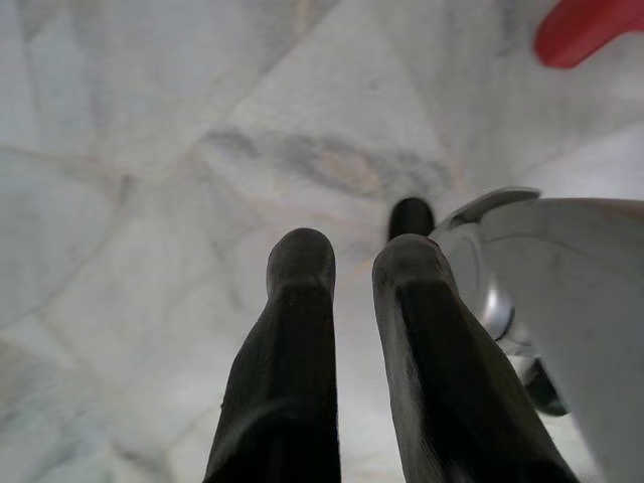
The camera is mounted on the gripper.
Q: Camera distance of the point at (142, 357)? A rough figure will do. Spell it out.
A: Sixty-eight centimetres
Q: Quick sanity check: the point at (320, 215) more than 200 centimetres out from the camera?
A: No
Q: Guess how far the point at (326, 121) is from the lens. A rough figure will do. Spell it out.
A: Sixty-three centimetres
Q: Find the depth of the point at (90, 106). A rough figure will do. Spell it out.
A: Sixty-seven centimetres
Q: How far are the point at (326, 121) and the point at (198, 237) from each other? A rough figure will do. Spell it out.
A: Twenty-eight centimetres
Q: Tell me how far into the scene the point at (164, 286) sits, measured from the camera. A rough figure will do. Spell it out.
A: Sixty-seven centimetres
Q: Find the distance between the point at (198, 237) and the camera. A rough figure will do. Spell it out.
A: Sixty-six centimetres
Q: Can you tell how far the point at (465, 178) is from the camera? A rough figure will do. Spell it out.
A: Sixty-two centimetres
